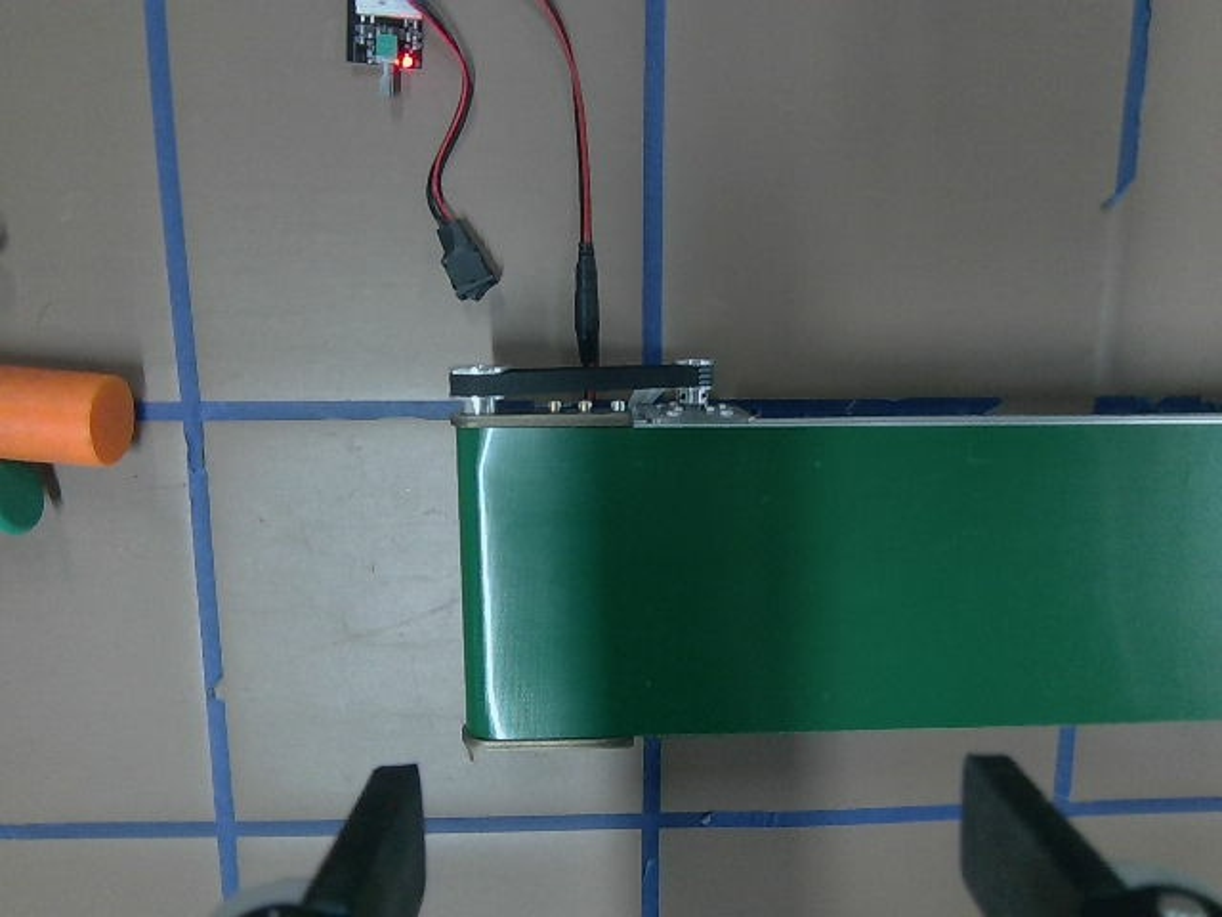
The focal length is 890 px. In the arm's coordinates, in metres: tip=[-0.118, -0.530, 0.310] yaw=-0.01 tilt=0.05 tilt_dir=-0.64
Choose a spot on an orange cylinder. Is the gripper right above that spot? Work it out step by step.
Orange cylinder: at (62, 419)
Where the gripper would land: (624, 510)
Offset right in the image ≈ -0.262 m
Offset up in the image ≈ 0.047 m
Image right, in the arm's axes = (cos(yaw), sin(yaw)) = (cos(-0.01), sin(-0.01)) = (1.000, -0.010)
Image up, in the arm's axes = (-sin(yaw), cos(yaw)) = (0.010, 1.000)
Move = offset right × image right + offset up × image up = -0.262 × (1.000, -0.010) + 0.047 × (0.010, 1.000) = (-0.262, 0.050) m
Goal = tip + move = (-0.118, -0.530) + (-0.262, 0.050) = (-0.380, -0.480) m
Length of the move = √((-0.262)² + 0.050²) = 0.267 m
Lined up (within 0.02 m)? 0.267 ≥ 0.02, so no
